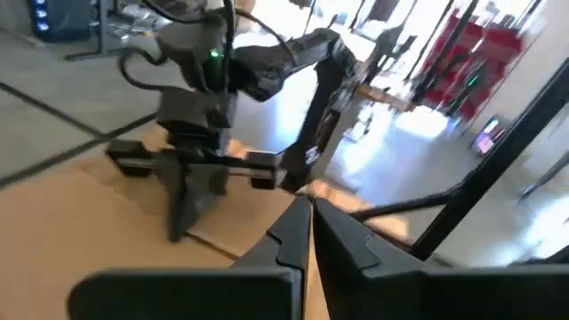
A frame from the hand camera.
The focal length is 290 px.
Which is the more distant of the spot at pixel (431,189) and the spot at pixel (526,85)?
a: the spot at pixel (526,85)
b: the spot at pixel (431,189)
Answer: a
Which of the spot at pixel (337,263) and the spot at pixel (161,81) is at the front, depth-wise?
a: the spot at pixel (337,263)
b: the spot at pixel (161,81)
Answer: a
Next: depth of the spot at pixel (93,38) minus depth of the spot at pixel (67,80).
a: 2.4ft
b: 4.3ft
Answer: a
how far away is the spot at pixel (184,297) from the camera in this shot
Give it in feet.
Answer: 0.1ft
Length of the straight line joining the spot at pixel (93,38) and the spot at pixel (337,263)?
a: 13.0ft
b: 26.1ft
c: 52.3ft
Answer: a
